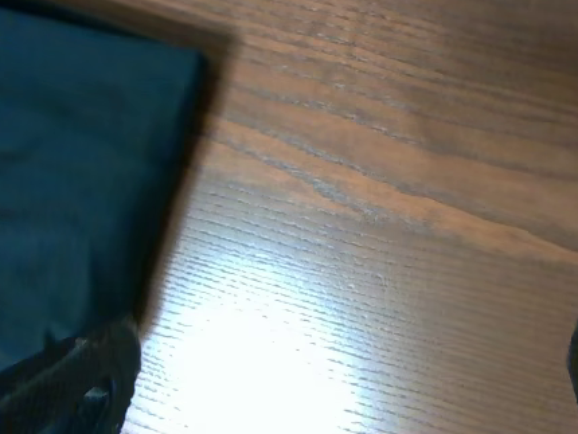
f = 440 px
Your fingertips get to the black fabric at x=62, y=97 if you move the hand 16.1 centimetres left, 1.9 centimetres up and 16.6 centimetres forward.
